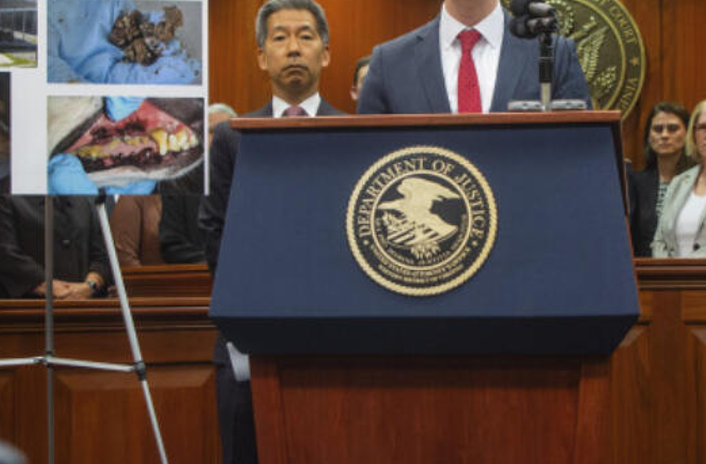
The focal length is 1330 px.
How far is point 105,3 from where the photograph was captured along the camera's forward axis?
3216 mm

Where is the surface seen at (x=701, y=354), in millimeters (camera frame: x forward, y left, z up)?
(3692, -984, -346)

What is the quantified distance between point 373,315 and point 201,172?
135 cm

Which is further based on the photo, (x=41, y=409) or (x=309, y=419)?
(x=41, y=409)

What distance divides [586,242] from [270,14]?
58.8 inches

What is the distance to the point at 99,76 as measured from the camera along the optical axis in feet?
10.6

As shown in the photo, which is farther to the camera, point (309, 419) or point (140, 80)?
point (140, 80)

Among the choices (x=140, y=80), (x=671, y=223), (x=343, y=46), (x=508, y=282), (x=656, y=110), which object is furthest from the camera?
(x=343, y=46)

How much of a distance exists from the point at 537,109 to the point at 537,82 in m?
0.58

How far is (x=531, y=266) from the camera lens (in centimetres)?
195

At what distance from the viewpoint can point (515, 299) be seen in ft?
6.38

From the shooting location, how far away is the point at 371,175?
204cm

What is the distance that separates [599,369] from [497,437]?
191mm

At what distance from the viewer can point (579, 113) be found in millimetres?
1966

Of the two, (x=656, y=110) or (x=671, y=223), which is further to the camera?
(x=656, y=110)

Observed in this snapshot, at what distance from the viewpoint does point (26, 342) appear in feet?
12.0

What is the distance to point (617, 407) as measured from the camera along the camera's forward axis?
372 cm

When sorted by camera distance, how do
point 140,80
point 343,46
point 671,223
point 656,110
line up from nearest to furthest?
1. point 140,80
2. point 671,223
3. point 656,110
4. point 343,46

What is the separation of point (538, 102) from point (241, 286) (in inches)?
24.8

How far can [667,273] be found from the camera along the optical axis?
146 inches

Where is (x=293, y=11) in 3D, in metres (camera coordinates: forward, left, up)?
(3.22, 0.14, 0.52)

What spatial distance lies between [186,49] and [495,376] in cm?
148

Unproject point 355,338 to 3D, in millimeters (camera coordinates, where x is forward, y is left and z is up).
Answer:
(2035, -5, -163)
